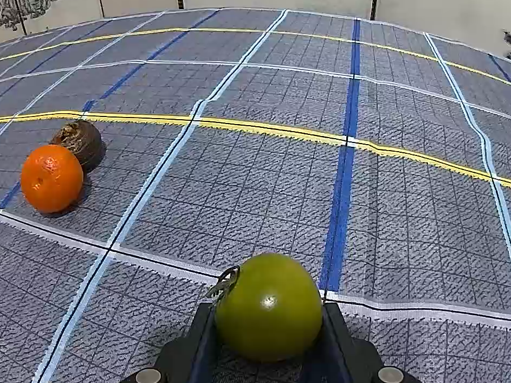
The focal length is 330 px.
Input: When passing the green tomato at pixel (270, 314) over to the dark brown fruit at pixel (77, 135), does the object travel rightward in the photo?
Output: no
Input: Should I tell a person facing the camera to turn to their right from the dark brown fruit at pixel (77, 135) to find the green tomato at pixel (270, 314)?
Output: no
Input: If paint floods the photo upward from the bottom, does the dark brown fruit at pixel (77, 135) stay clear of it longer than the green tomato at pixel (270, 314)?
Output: yes
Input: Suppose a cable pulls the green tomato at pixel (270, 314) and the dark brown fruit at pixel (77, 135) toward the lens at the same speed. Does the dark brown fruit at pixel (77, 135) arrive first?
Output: no
